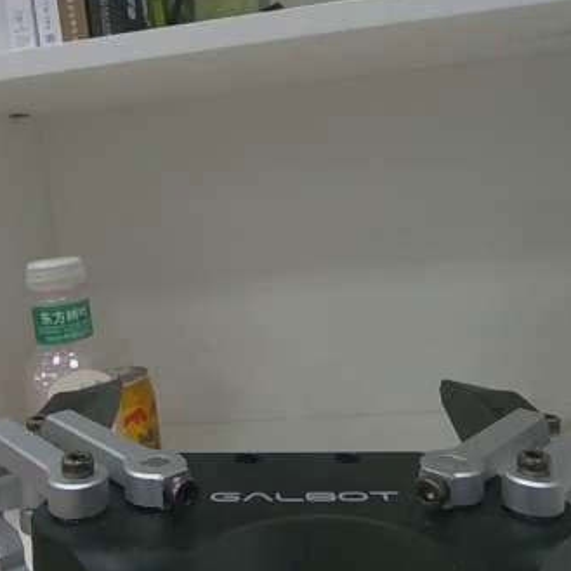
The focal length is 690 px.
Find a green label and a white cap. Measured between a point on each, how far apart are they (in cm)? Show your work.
Green label: at (61, 323), depth ~ 47.4 cm
White cap: at (65, 271), depth ~ 47.6 cm
Gap across the image ~ 3.6 cm
Depth gap = 47.6 - 47.4 = 0.2 cm
Distance = sqrt(gap across the image**2 + depth gap**2) = sqrt(3.6**2 + 0.2**2) = 3.6 cm
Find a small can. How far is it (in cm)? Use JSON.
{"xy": [137, 419], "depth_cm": 55.9}
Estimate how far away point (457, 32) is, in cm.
44.5
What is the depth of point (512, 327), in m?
0.638
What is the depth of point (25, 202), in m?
0.646
